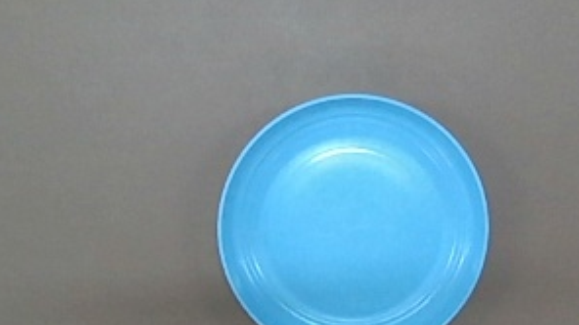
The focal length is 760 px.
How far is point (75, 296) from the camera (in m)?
0.579
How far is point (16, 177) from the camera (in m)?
0.563
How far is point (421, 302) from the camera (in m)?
0.576
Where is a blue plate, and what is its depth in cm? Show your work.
Position in the image: (355, 204)
Endpoints: (258, 323), (448, 133)
Apparent span = √((448 - 258)² + (323 - 133)²) = 269 px
Physical span ≈ 19.7 cm
Depth = focal length × physical span / apparent span = 760 × 19.7 / 269 = 55.7 cm
